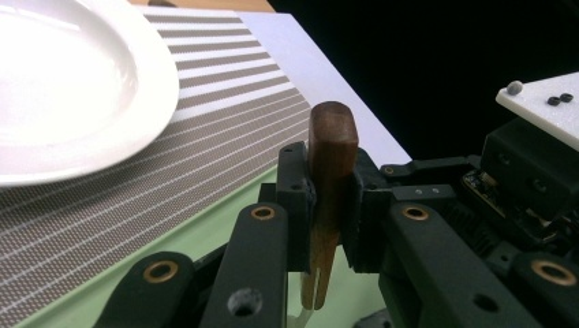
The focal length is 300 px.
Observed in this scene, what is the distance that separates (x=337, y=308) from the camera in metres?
0.270

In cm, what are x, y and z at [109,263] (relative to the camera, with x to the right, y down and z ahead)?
(-11.5, 6.3, 18.8)

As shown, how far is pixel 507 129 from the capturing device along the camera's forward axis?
15.3 centimetres

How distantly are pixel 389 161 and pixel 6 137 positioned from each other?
1.462 ft

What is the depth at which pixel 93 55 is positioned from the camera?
0.815 ft

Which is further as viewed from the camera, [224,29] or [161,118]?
[224,29]

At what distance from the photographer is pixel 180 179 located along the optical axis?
9.78 inches

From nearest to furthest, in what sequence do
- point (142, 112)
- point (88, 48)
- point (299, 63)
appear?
point (142, 112)
point (88, 48)
point (299, 63)

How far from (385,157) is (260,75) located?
0.235 m

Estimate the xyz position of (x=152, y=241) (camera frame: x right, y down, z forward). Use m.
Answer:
(-0.093, 0.052, 0.201)

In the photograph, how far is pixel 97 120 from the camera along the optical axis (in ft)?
0.714

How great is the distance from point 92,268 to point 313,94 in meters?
0.349

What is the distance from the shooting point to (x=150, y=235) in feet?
0.692

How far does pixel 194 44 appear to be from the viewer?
0.348 m

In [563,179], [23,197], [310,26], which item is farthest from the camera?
[310,26]

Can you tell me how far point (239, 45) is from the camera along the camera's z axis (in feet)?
1.313

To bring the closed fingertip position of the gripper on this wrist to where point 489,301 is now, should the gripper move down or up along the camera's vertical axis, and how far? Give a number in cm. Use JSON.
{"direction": "down", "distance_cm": 2.1}

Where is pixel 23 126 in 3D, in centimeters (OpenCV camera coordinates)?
(-17.4, -2.5, 19.3)

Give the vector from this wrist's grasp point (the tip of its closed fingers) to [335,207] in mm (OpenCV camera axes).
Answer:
(5, 12, -17)

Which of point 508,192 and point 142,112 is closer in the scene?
point 508,192

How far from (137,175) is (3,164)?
0.080 m

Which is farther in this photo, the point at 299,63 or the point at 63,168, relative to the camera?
the point at 299,63

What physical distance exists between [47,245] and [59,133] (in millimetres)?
75

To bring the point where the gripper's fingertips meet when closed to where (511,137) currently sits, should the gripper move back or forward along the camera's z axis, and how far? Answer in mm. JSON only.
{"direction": "forward", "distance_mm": 38}

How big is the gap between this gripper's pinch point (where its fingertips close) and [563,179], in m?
0.114

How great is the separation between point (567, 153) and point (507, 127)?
0.027 meters

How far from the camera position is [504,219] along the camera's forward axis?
15.1cm
